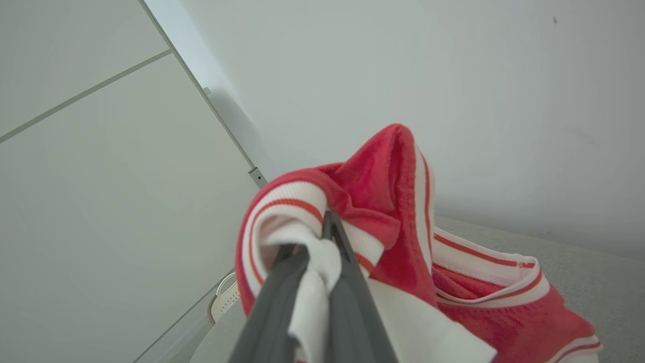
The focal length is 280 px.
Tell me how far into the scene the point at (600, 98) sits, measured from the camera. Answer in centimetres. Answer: about 29.5 centimetres
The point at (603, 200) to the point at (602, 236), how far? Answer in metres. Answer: about 0.074 metres
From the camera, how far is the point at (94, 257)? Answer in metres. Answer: about 0.624 metres
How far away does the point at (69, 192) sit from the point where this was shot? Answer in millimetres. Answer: about 584 millimetres
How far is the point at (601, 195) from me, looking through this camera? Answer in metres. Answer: about 0.365 metres
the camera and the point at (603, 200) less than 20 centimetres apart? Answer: no
